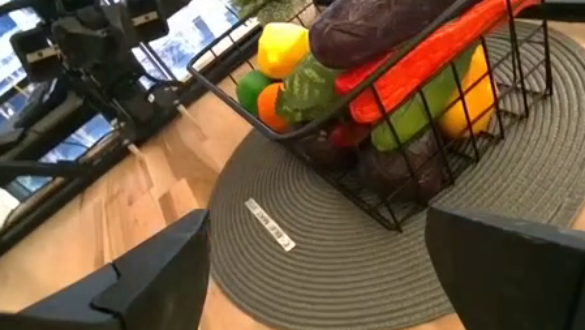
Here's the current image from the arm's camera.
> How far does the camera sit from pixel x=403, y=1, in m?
That's 0.239 m.
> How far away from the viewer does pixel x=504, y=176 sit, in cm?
It's roughly 29.4 cm from the lens.
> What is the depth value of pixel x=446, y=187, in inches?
It's 12.4 in away.
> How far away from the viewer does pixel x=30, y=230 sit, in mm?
Pixel x=30, y=230 sits about 716 mm away.
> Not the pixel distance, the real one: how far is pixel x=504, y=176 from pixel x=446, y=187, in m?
I'd say 0.040 m.
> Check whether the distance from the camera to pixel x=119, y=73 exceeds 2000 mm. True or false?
false
